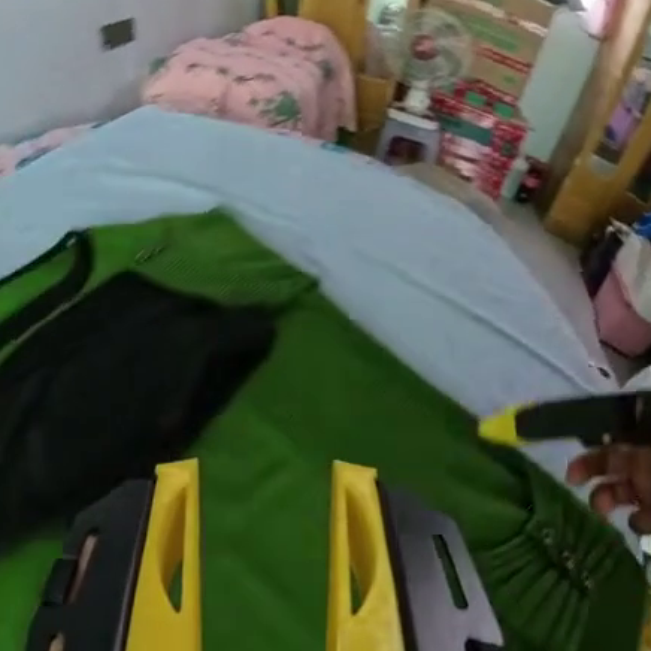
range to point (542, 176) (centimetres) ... 317
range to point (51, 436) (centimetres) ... 29
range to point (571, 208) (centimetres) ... 287
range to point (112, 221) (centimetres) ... 55
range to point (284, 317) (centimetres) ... 44
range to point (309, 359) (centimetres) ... 41
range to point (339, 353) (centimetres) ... 43
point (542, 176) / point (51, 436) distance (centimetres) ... 370
